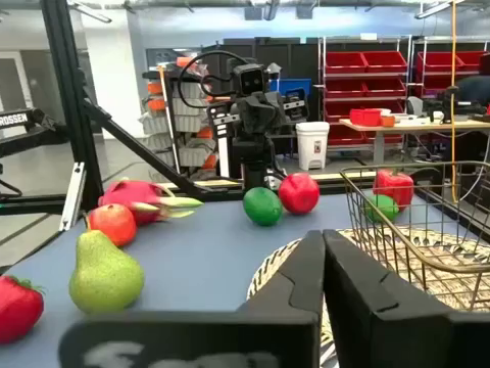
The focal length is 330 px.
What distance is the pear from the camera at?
It's 355 millimetres away.
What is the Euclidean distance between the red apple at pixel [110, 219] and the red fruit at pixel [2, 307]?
Straight line: 199 millimetres.
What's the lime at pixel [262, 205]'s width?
About 74 millimetres, judging by the image.
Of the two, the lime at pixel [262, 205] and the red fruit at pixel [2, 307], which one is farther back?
The more distant is the lime.
